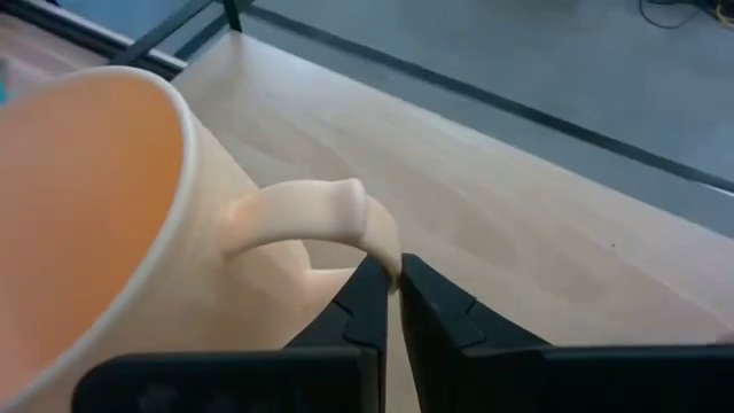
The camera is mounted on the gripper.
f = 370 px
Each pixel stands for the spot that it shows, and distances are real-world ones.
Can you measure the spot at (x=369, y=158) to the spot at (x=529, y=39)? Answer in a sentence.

The actual distance between the spot at (x=369, y=158) and the spot at (x=529, y=39) is close to 79.0 in.

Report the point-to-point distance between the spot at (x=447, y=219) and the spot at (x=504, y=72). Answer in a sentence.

From the spot at (x=447, y=219) to the spot at (x=504, y=72) it is 69.3 in.

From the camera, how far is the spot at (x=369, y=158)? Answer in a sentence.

Relative to the camera, the spot at (x=369, y=158) sits at a depth of 8.6 in.

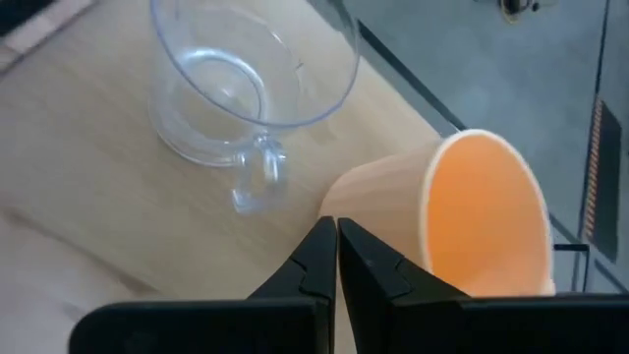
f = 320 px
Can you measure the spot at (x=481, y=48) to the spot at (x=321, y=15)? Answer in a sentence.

The actual distance between the spot at (x=481, y=48) and the spot at (x=321, y=15) is close to 90.9 in.

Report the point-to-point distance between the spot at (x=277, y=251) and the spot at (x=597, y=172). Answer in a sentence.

From the spot at (x=277, y=251) to the spot at (x=597, y=172) it is 132.1 in.

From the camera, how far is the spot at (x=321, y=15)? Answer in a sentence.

Relative to the camera, the spot at (x=321, y=15) sits at a depth of 8.6 in.

